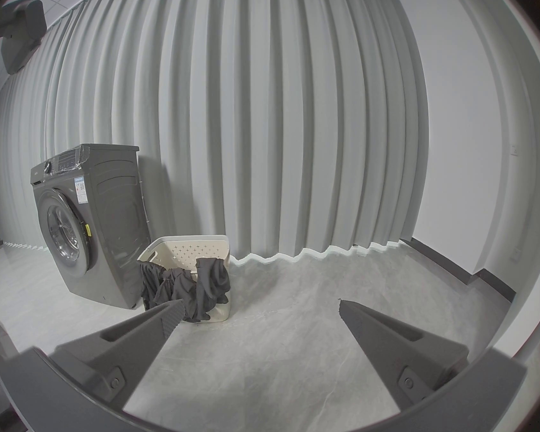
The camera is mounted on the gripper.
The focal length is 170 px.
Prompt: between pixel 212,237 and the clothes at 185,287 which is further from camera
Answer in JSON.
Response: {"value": "pixel 212,237"}

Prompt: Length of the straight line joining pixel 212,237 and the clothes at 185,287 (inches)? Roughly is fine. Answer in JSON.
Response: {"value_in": 12}

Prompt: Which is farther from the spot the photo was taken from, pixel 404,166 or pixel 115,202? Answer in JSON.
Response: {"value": "pixel 404,166"}

